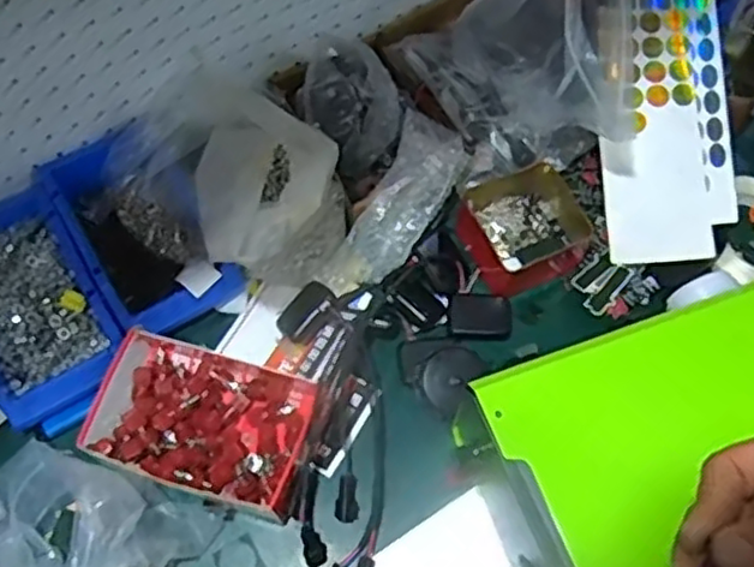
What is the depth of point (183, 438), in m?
0.619
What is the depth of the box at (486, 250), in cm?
73.8
